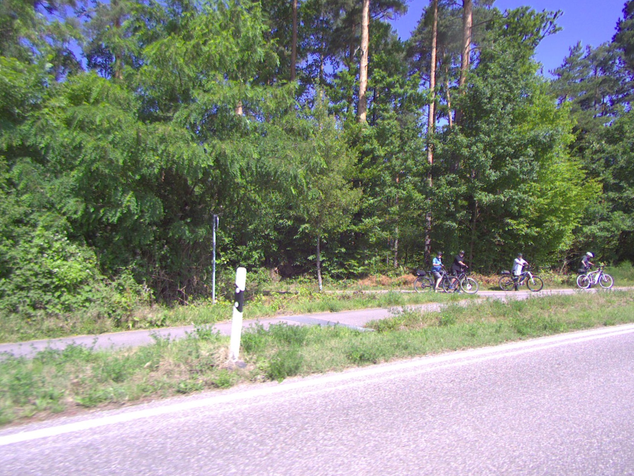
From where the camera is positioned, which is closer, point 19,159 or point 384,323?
point 384,323

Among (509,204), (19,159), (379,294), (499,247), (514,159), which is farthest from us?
(499,247)

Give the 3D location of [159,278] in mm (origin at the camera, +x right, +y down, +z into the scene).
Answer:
(-4424, 1094, 11131)

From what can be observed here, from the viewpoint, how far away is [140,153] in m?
8.20

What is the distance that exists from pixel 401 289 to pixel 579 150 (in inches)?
715

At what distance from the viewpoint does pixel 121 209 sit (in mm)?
8827

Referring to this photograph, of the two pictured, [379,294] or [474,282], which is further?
[474,282]

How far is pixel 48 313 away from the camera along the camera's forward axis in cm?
777

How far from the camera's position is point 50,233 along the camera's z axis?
8.24 metres

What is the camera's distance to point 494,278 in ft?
67.9

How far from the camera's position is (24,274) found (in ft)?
25.5

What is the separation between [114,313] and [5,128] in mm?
5108

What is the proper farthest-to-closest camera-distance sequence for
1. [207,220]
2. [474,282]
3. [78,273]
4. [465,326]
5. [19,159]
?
1. [474,282]
2. [207,220]
3. [19,159]
4. [78,273]
5. [465,326]

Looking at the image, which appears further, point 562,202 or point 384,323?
point 562,202

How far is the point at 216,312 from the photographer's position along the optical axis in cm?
956

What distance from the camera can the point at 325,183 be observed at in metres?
12.9

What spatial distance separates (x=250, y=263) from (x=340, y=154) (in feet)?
31.8

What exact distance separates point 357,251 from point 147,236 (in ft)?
40.9

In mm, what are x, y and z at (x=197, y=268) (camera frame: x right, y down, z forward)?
(-3815, 944, 12713)

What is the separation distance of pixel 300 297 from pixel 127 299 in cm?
508

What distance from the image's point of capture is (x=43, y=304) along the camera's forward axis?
26.3 feet

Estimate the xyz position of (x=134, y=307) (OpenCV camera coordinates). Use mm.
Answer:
(-3904, 1438, 8486)

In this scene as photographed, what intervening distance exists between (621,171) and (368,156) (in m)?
17.4
